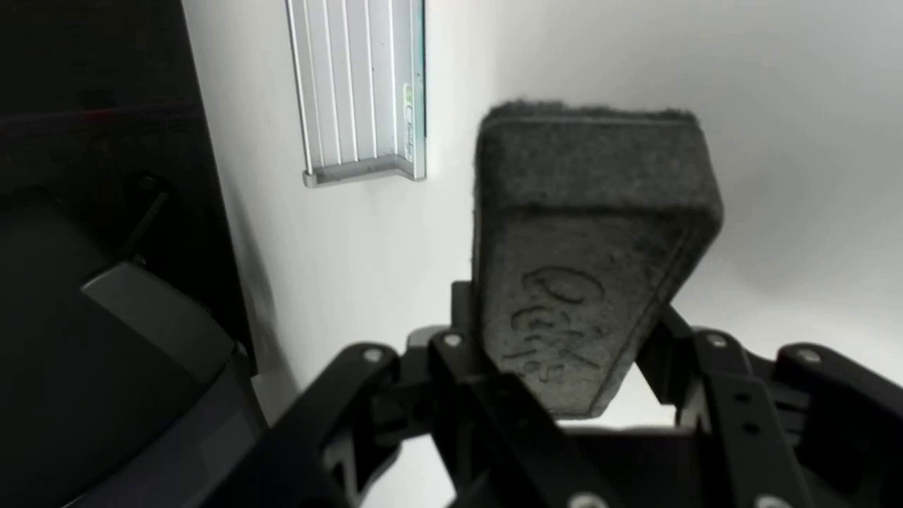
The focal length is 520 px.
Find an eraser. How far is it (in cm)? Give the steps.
Location: (595, 165)
Edges: (472, 258), (697, 263)
Apparent size = √((697 - 472)² + (263 - 258)²) = 225 px
Actual size ≈ 4.7 cm
Depth = focal length × actual size / apparent size = 520 × 4.7 / 225 = 10.9 cm
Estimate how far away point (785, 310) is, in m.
0.173
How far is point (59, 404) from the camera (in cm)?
93.2
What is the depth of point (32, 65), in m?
1.133
